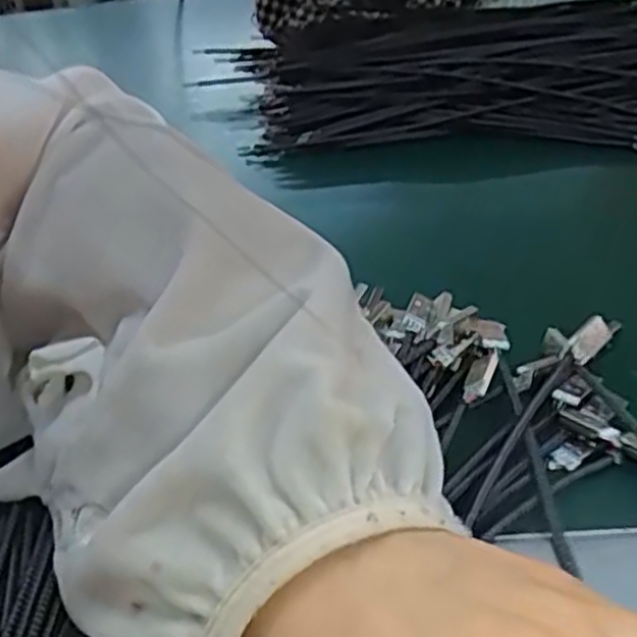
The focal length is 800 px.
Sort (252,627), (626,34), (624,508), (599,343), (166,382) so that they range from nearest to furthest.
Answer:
1. (252,627)
2. (166,382)
3. (624,508)
4. (599,343)
5. (626,34)

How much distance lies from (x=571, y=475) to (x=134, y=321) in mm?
163

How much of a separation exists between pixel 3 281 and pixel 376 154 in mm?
324

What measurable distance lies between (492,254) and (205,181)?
0.295m

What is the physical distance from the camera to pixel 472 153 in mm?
532

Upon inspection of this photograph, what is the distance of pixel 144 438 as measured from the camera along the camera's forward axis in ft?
0.748

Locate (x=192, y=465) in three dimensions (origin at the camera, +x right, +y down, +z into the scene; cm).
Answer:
(-3.1, 3.6, 19.9)

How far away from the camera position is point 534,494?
0.274 m

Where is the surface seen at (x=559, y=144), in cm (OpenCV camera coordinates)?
(15.4, -11.2, 50.6)

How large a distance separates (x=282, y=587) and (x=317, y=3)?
0.583 metres

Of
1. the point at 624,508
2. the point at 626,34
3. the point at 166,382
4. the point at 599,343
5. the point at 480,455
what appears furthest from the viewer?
the point at 626,34

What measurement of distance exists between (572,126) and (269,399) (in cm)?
37.5

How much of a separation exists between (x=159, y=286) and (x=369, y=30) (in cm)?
43.7

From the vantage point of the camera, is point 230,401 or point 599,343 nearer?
point 230,401

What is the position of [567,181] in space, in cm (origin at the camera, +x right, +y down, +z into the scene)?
(15.1, -8.3, 48.0)

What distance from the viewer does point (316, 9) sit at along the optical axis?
0.659 meters

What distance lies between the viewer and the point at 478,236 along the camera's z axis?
20.46 inches

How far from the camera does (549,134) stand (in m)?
0.511

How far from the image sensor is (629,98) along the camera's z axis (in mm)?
489

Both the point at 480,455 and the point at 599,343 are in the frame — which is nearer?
the point at 480,455

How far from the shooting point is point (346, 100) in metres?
0.568

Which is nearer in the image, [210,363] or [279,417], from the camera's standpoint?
[279,417]

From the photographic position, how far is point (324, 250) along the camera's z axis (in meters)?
0.282
